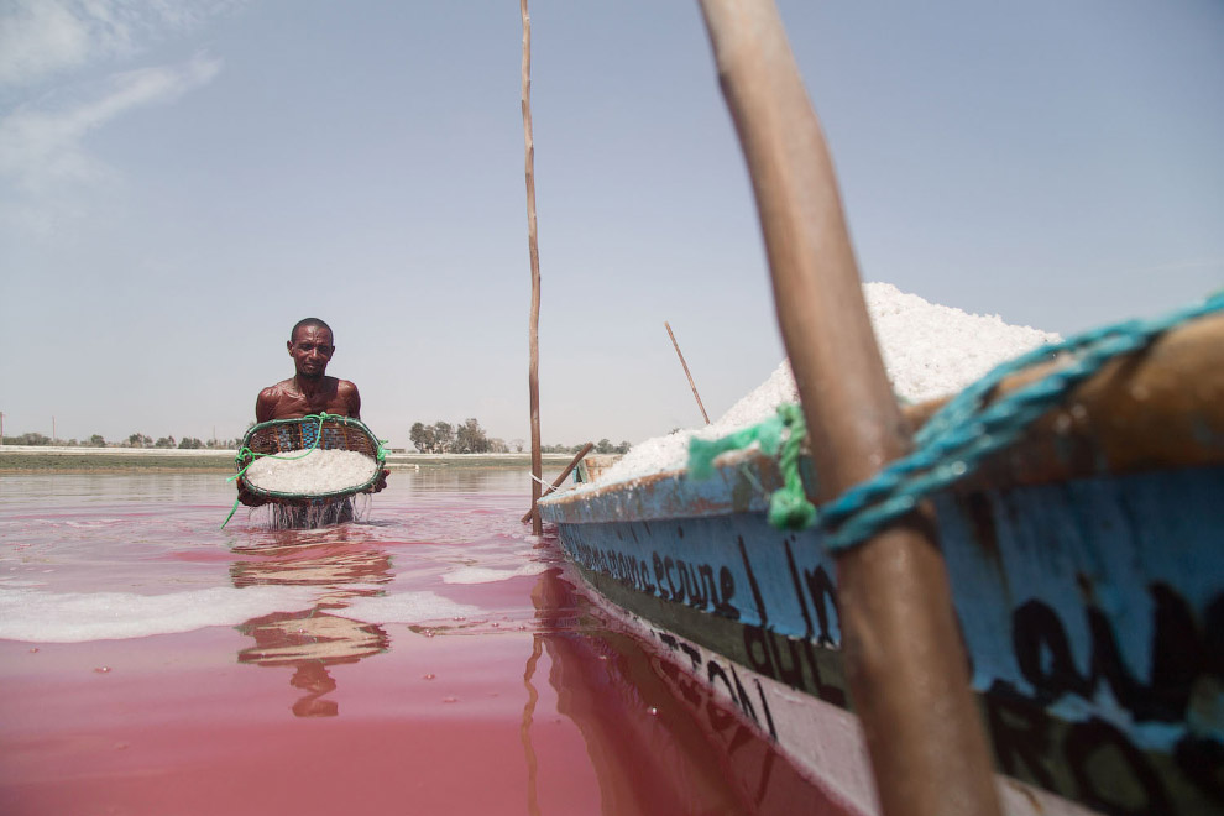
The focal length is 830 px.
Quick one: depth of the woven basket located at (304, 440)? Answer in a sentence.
The scene depth at the woven basket located at (304, 440) is 3.26 m.
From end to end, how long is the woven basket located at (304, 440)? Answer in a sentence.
The length of the woven basket located at (304, 440) is about 0.56 m.
